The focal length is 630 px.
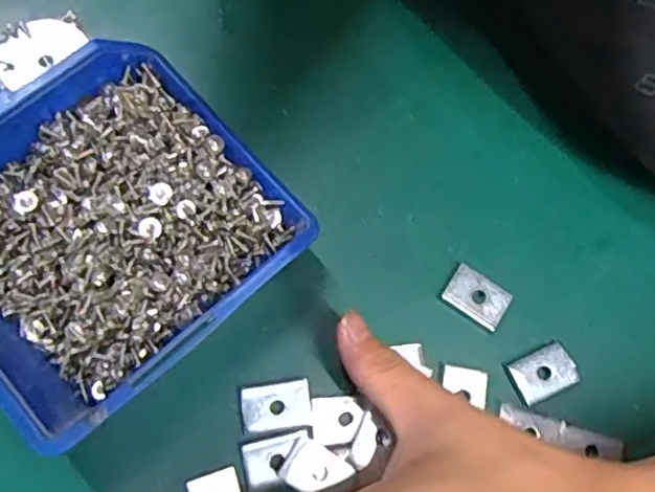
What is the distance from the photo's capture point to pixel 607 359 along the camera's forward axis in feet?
0.94

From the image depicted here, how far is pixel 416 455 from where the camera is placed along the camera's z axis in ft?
0.72

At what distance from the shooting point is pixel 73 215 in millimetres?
245

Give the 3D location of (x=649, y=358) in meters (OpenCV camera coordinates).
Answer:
(0.146, 0.051, 0.289)

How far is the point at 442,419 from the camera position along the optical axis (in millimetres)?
224

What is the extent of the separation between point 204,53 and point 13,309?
14.8 centimetres

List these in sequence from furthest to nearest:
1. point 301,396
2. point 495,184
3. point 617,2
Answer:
point 495,184 > point 301,396 > point 617,2

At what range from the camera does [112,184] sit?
0.25 meters

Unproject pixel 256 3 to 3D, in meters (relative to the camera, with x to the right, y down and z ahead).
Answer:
(-0.036, -0.122, 0.319)

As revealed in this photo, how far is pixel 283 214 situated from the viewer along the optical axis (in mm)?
248

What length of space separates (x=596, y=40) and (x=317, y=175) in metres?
0.13

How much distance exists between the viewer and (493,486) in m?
0.20

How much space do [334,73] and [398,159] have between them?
0.05 metres

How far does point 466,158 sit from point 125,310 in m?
0.17

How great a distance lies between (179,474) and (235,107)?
0.541 ft

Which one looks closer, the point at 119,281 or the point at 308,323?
the point at 119,281

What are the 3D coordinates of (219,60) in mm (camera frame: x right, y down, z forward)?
(-53, -90, 308)

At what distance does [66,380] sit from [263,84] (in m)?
0.16

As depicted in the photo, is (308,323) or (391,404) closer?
(391,404)

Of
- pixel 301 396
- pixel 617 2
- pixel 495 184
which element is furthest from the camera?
pixel 495 184

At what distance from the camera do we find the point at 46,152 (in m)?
0.24

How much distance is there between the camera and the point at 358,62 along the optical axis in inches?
12.42

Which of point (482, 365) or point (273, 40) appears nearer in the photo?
point (482, 365)
